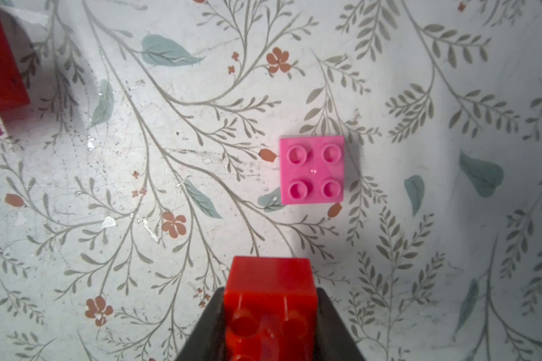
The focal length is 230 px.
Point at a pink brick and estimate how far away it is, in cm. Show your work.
Pixel: (310, 156)
Edges: (280, 171), (343, 169)
Apparent size = sqrt((343 - 280)**2 + (171 - 169)**2) = 63 px
Physical size ~ 3.2 cm
Distance from the camera = focal length * physical size / apparent size = 230 * 3.2 / 63 = 11.7 cm
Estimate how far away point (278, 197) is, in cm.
13.7
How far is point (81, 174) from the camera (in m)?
0.13
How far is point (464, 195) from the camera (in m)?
0.14
